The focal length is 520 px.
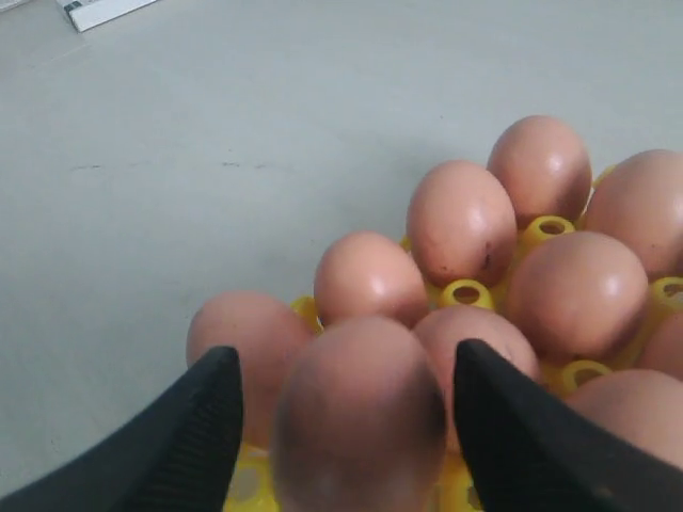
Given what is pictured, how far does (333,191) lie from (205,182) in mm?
95

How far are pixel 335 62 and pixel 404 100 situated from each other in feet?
0.321

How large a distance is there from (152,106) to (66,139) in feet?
0.247

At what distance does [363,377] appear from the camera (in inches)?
4.25

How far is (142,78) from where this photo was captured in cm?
51.0

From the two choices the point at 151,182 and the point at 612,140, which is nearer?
the point at 612,140

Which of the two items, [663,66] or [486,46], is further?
[486,46]

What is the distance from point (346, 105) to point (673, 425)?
1.063ft

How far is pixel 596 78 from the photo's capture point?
35.9cm

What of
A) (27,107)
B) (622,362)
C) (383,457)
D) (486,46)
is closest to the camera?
(383,457)

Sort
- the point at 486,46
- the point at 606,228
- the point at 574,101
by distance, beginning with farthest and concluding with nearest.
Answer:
the point at 486,46 → the point at 574,101 → the point at 606,228

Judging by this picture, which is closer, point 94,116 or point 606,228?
point 606,228

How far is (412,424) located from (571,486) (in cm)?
4.3

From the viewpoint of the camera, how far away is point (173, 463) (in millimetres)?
75

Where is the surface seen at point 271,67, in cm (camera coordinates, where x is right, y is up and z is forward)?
(-6.1, 15.1, 47.2)

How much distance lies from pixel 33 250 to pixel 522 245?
11.93 inches

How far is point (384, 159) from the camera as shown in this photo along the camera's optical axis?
1.118 ft

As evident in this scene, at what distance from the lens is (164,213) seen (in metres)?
0.345

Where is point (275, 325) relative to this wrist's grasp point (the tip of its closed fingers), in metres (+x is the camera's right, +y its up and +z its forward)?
(-0.022, 0.004, 0.051)

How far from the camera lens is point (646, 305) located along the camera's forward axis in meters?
0.162

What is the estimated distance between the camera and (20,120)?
495 millimetres

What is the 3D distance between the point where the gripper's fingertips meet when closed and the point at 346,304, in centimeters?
6.0

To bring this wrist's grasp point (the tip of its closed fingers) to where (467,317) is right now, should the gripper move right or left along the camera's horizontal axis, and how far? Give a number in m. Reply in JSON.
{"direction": "right", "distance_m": 0.035}

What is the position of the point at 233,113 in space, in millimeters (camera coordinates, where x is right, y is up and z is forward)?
(-86, 98, 424)

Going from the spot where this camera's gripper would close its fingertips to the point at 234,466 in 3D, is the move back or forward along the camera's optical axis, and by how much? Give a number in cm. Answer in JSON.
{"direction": "back", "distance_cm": 3.2}

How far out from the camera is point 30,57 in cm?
61.8

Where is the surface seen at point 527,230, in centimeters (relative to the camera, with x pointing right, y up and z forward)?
(7.5, 0.2, 21.0)
